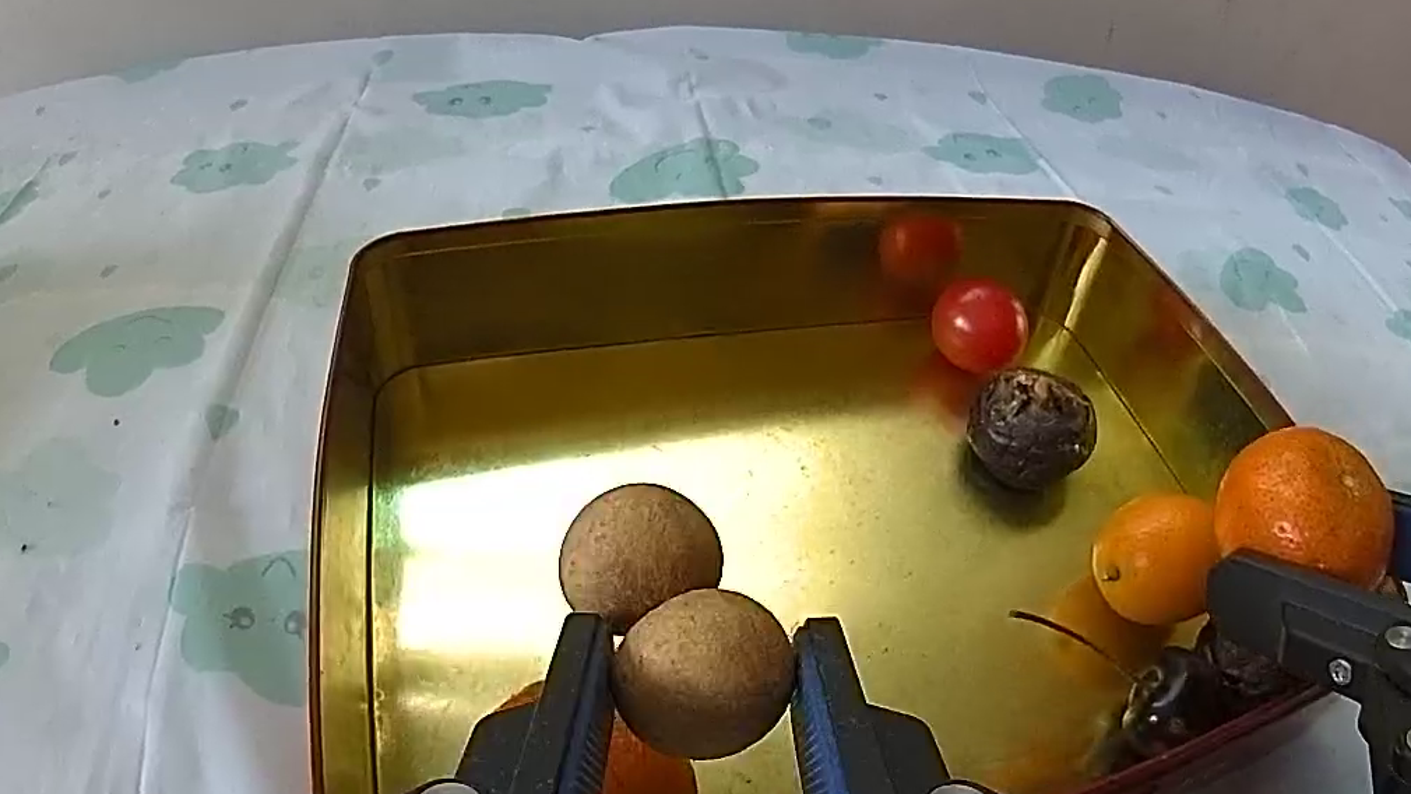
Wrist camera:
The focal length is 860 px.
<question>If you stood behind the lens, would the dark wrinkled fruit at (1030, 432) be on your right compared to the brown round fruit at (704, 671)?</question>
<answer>Yes.</answer>
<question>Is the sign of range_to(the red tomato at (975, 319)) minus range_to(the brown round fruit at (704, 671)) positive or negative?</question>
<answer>Positive.</answer>
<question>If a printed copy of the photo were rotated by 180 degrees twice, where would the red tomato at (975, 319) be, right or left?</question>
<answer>Right.</answer>
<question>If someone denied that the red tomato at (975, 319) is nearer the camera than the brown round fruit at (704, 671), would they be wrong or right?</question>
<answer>Right.</answer>
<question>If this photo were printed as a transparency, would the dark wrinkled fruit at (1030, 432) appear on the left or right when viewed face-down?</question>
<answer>Left.</answer>
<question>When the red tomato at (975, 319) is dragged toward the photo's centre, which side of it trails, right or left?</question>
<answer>Right.</answer>
